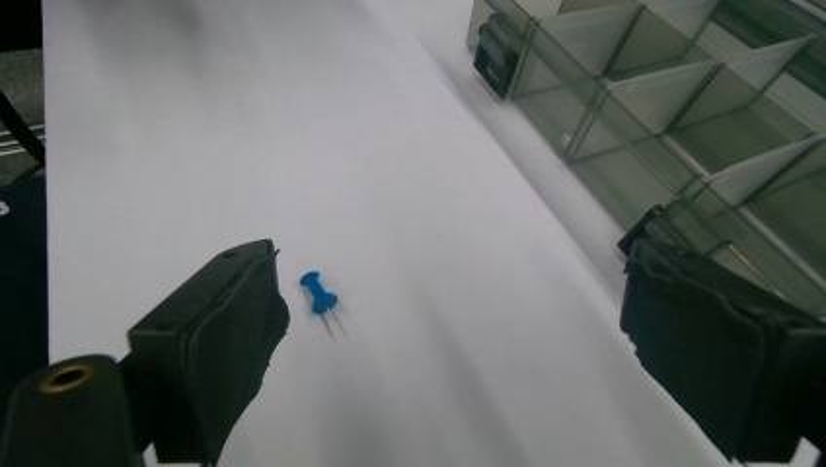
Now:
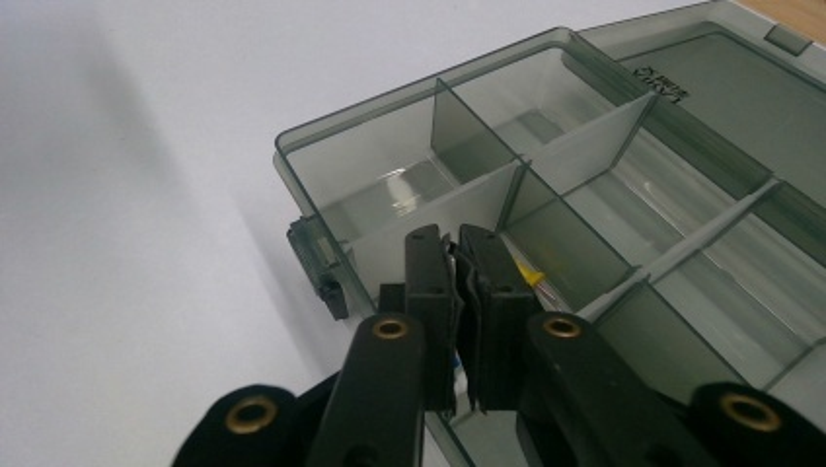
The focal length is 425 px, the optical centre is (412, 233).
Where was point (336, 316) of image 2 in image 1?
[500, 96]
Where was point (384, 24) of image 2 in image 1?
out of view
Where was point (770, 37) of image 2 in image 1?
out of view
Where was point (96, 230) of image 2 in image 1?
[317, 34]
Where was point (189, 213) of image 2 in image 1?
[382, 35]
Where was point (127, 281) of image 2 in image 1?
[345, 63]
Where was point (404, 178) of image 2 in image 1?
hidden
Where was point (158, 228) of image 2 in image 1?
[361, 40]
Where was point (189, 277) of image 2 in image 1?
[388, 68]
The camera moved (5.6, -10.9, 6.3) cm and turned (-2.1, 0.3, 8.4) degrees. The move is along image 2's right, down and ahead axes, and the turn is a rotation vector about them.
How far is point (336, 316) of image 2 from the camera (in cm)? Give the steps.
Match in image 1: (500, 96)
Lens distortion: small
Corrected for the turn = (500, 96) rotated by (2.1, -0.3, -8.4) degrees = (476, 67)
Shift in y = 67 − 316 = -249 px
Pixels from centre = 67 − 233 = -166 px
Depth = (focal length × move down − pixels from centre × move ahead) ÷ shift = (425 × (-10.9) − (-166) × 6.3) ÷ (-249) = (-4632.5 − (-1045.8)) ÷ (-249) = -3586.7 ÷ (-249) = 14.4 cm
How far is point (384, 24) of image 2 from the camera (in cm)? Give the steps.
Match in image 1: out of view, so can't triangulate
Estimated depth ≈ 24.5 cm
